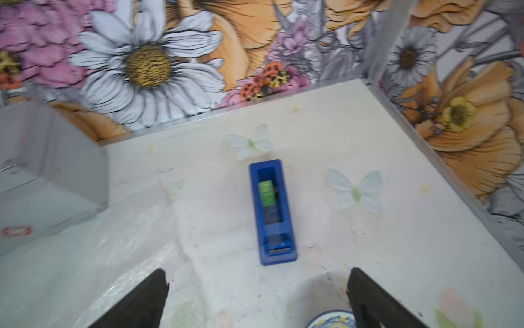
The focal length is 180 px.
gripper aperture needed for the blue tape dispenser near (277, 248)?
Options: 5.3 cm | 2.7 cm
5.3 cm
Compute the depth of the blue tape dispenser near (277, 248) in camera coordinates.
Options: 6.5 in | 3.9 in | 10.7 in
10.7 in
